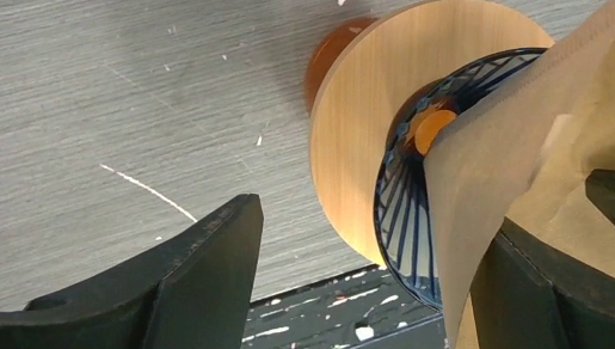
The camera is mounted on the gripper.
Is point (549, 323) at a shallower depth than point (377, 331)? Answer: yes
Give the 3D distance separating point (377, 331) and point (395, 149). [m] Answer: 0.286 metres
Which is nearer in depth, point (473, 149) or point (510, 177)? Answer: point (510, 177)
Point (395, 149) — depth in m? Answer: 0.155 metres
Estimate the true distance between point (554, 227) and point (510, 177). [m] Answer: 0.064 metres
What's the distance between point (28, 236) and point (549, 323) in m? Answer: 0.342 metres
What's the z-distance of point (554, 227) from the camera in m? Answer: 0.167 metres
